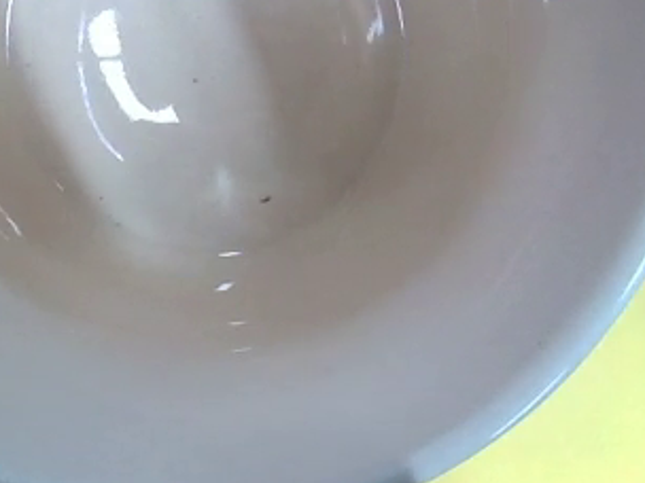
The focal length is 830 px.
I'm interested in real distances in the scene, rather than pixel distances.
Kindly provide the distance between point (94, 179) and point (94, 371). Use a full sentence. Between point (94, 179) and point (94, 371), the distance is 2.5 inches.
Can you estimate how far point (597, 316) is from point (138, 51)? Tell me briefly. Straight-line distance, point (138, 51) to point (597, 316): 4.0 inches.
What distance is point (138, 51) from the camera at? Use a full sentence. The camera sees point (138, 51) at a depth of 6.2 inches.
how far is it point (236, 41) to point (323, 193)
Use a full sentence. distance from point (236, 41) to point (323, 193) is roughly 1.3 inches
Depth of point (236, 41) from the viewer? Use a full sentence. Point (236, 41) is at a depth of 6.4 inches.
